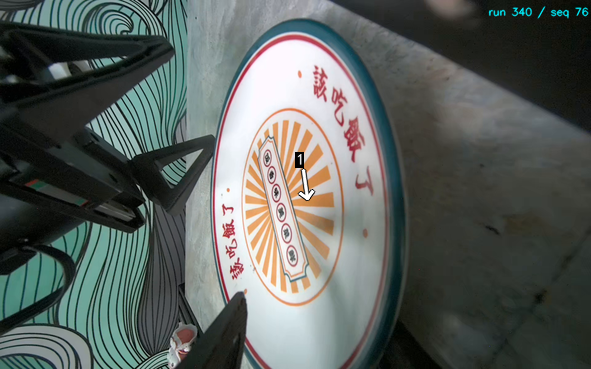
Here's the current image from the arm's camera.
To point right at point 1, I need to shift 0.4 cm to the right and 2.4 cm up.
